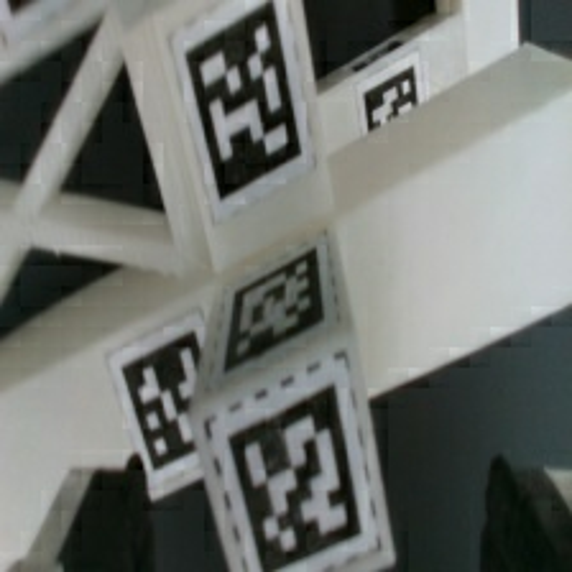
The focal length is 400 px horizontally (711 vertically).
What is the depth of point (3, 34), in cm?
8.9
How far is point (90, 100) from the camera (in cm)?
9.8
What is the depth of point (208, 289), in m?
0.100
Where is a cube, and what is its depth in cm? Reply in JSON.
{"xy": [282, 420], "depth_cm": 7.3}
